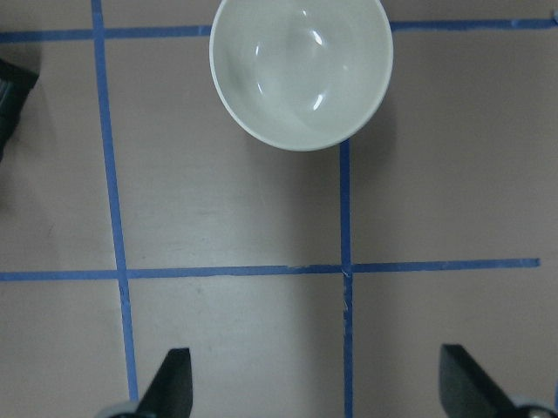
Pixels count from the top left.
pixel (332, 327) distance from viewpoint (centimetres) = 44
pixel (490, 401) camera distance (centimetres) = 11
pixel (513, 117) z distance from camera (centimetres) = 41
